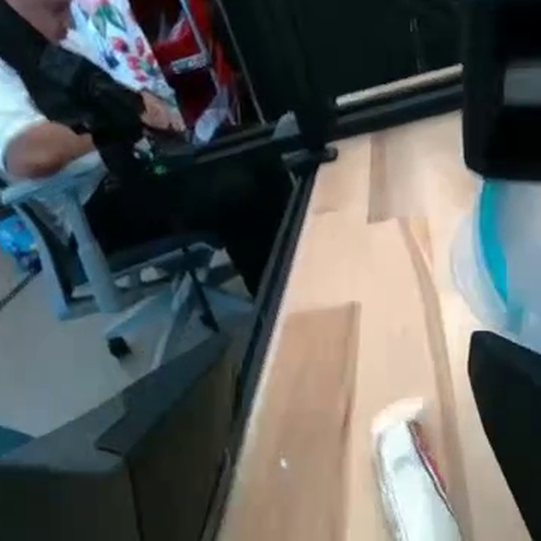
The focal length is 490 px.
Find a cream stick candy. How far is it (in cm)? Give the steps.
Pixel: (404, 466)
Edge pixels: (378, 484), (436, 468)
Size in the image = √((436 - 378)² + (484 - 468)²) = 60 px
Physical size ≈ 2.2 cm
Distance = focal length × physical size / size in the image = 490 × 2.2 / 60 = 18.0 cm
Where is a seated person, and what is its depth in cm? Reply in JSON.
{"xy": [0, 105], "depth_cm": 91.8}
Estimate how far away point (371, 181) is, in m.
0.41
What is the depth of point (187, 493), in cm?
7.6
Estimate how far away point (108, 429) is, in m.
0.06
